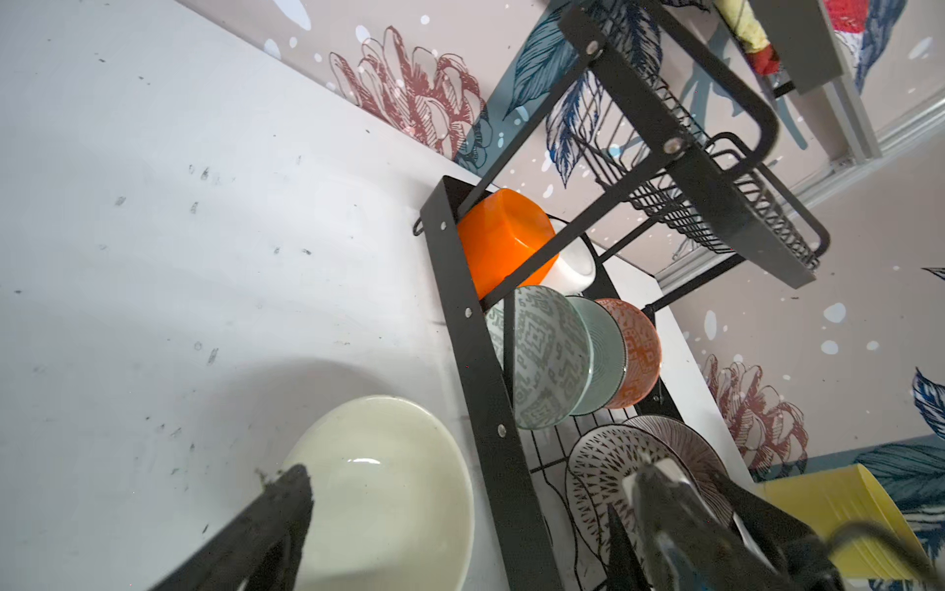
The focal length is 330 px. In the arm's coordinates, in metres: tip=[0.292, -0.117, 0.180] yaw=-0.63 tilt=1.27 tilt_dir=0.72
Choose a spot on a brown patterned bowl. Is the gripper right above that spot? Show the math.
Brown patterned bowl: pixel (645, 351)
Going straight down, the gripper lands at: (304, 549)
Gap right in the picture ≈ 0.272 m
Gap up in the picture ≈ 0.165 m
Picture right, in the arm's axes = (cos(yaw), sin(yaw)) = (cos(-0.63), sin(-0.63)) = (0.808, -0.589)
Picture up, in the arm's axes = (-sin(yaw), cos(yaw)) = (0.589, 0.808)
Move = gap right × picture right + gap up × picture up = 0.272 × (0.808, -0.589) + 0.165 × (0.589, 0.808) = (0.317, -0.027) m
New position = tip + move = (0.292, -0.117) + (0.317, -0.027) = (0.609, -0.144) m
Distance to move = √(0.317² + (-0.027)²) = 0.318 m
Lined up (within 0.02 m)? 0.318 ≥ 0.02, so no
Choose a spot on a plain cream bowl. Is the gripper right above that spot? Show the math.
Plain cream bowl: pixel (389, 536)
Going straight down, the gripper lands at: (304, 549)
Gap right in the picture ≈ 0.051 m
Gap up in the picture ≈ 0.009 m
Picture right, in the arm's axes = (cos(yaw), sin(yaw)) = (cos(-0.63), sin(-0.63)) = (0.808, -0.589)
Picture up, in the arm's axes = (-sin(yaw), cos(yaw)) = (0.589, 0.808)
Move = gap right × picture right + gap up × picture up = 0.051 × (0.808, -0.589) + 0.009 × (0.589, 0.808) = (0.047, -0.023) m
New position = tip + move = (0.292, -0.117) + (0.047, -0.023) = (0.339, -0.140) m
Distance to move = √(0.047² + (-0.023)²) = 0.052 m
Lined up (within 0.02 m)? 0.052 ≥ 0.02, so no
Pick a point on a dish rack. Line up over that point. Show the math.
Dish rack: pixel (700, 183)
Going straight down, the gripper lands at: (304, 549)
Gap right in the picture ≈ 0.092 m
Gap up in the picture ≈ 0.127 m
Picture right, in the arm's axes = (cos(yaw), sin(yaw)) = (cos(-0.63), sin(-0.63)) = (0.808, -0.589)
Picture up, in the arm's axes = (-sin(yaw), cos(yaw)) = (0.589, 0.808)
Move = gap right × picture right + gap up × picture up = 0.092 × (0.808, -0.589) + 0.127 × (0.589, 0.808) = (0.149, 0.048) m
New position = tip + move = (0.292, -0.117) + (0.149, 0.048) = (0.441, -0.069) m
Distance to move = √(0.149² + 0.048²) = 0.157 m
Already lined up (within 0.02 m)? 0.157 ≥ 0.02, so no
